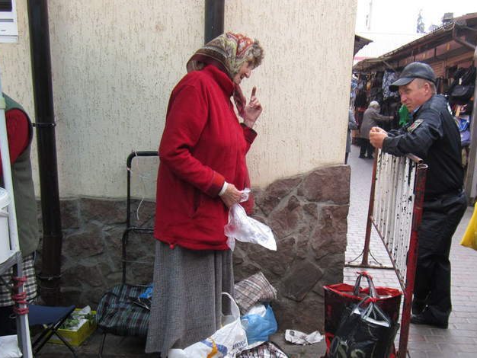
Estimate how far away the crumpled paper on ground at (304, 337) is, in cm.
331.6
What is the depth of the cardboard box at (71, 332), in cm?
312.0
